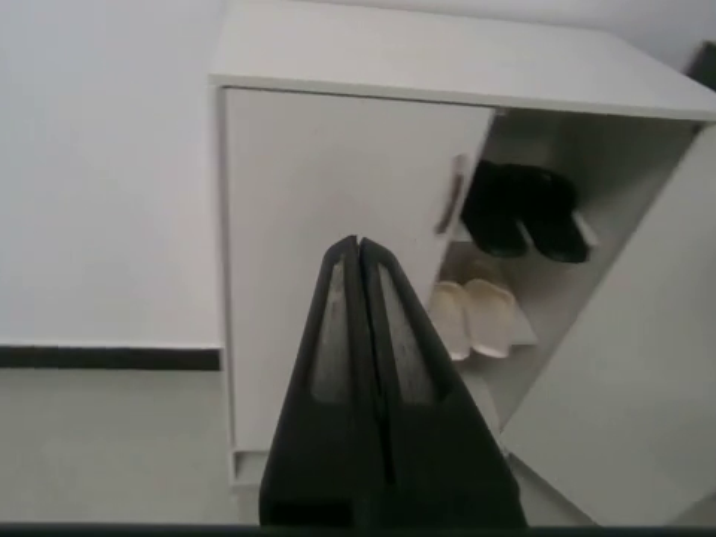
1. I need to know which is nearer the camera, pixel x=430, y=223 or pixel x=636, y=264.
pixel x=430, y=223
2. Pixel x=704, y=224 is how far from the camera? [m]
0.518 meters
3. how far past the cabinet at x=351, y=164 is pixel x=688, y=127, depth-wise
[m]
0.076 meters
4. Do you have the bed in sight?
nope
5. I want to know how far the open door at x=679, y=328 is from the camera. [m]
0.580 meters
